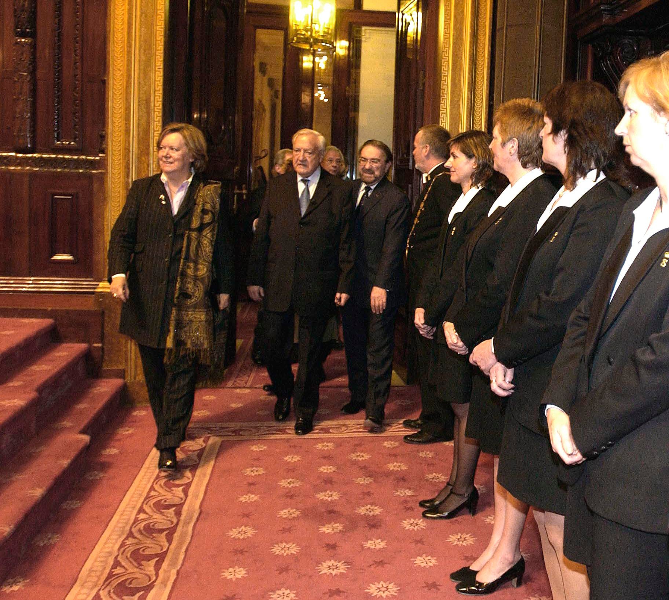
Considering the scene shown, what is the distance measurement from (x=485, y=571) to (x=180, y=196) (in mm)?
2361

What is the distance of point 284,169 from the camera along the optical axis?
6.25 metres

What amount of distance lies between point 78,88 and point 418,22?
2548 millimetres

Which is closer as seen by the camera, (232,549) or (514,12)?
(232,549)

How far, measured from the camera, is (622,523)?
1.53 m

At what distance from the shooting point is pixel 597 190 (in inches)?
82.7

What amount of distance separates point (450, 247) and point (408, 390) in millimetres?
2488

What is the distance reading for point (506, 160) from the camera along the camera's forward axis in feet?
8.86

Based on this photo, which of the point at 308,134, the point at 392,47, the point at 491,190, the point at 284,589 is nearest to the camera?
the point at 284,589

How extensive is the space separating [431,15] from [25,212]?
3226 millimetres

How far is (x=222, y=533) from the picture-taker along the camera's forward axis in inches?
126

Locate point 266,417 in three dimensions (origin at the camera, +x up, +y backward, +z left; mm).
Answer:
(-734, -4910, 423)

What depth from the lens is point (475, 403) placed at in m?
2.79

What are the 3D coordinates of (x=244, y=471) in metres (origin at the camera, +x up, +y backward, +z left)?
(-0.86, -3.95, 0.45)

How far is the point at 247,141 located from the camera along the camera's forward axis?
9.53 meters

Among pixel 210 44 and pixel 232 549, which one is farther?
pixel 210 44

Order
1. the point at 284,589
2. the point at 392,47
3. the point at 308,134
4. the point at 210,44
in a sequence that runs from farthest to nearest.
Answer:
1. the point at 392,47
2. the point at 210,44
3. the point at 308,134
4. the point at 284,589

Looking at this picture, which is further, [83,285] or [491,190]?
[83,285]

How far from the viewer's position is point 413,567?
9.65 feet

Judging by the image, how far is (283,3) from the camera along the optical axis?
380 inches

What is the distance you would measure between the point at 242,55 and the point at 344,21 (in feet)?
13.2

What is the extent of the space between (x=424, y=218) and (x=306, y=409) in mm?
1322

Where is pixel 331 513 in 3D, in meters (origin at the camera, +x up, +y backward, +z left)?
(-0.94, -3.45, 0.01)
